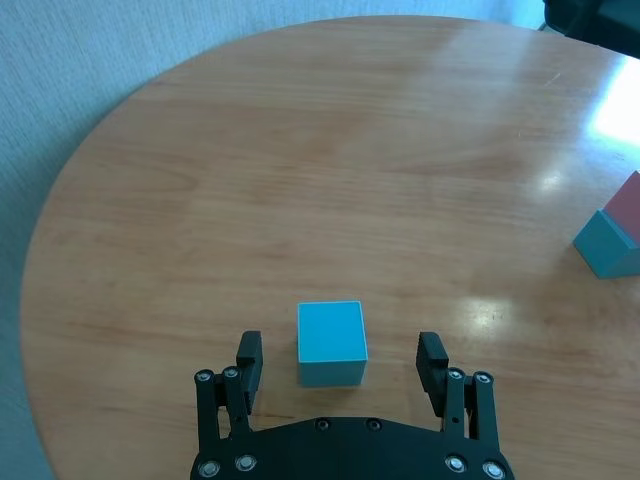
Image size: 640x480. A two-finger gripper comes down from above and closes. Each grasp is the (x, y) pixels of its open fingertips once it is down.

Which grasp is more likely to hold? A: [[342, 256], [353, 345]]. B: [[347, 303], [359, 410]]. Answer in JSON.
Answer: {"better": "B", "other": "finger_hits_object"}

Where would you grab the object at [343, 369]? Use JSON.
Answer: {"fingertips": [[278, 355], [383, 351]]}

